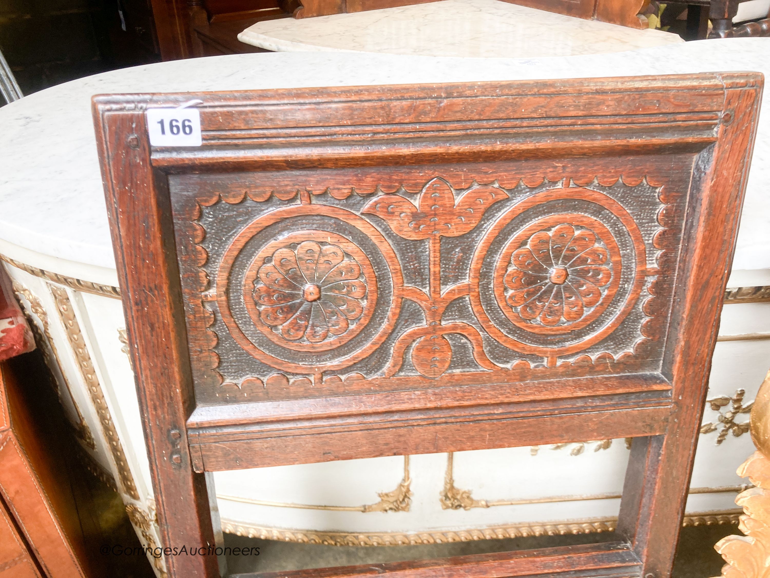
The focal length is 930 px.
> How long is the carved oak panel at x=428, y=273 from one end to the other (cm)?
35
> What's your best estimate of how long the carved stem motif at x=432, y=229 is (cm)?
14
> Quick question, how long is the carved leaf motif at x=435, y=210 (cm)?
10
